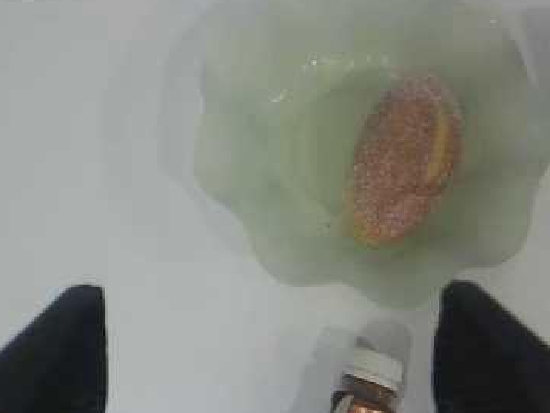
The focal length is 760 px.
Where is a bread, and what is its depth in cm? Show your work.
Pixel: (407, 154)
Edges: (366, 244), (439, 81)
Apparent size = sqrt((439 - 366)**2 + (244 - 81)**2) = 179 px
Physical size ~ 11.3 cm
Depth = focal length * physical size / apparent size = 760 * 11.3 / 179 = 48.0 cm
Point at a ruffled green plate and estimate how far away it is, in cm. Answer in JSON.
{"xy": [305, 51], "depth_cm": 51.6}
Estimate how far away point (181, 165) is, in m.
0.510
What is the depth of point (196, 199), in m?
0.502
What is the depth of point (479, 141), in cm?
49.5
